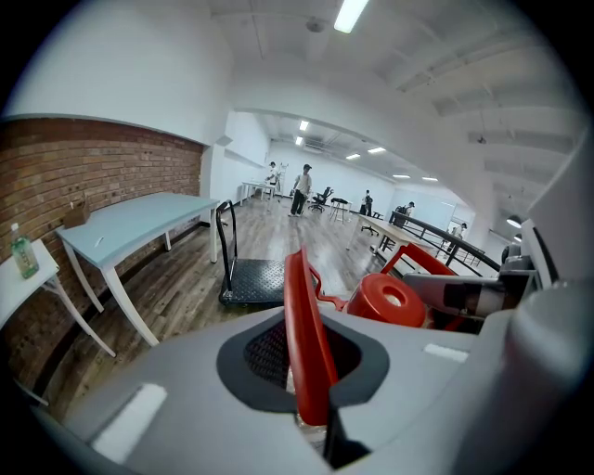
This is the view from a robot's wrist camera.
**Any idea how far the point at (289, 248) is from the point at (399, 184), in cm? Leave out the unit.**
752.6

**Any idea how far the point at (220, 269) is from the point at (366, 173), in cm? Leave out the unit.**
739.3

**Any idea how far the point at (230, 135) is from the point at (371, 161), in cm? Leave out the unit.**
671.8

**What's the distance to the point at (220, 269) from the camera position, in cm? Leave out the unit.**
141.8

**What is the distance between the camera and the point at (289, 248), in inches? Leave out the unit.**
89.0

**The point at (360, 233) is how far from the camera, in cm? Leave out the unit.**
414.7

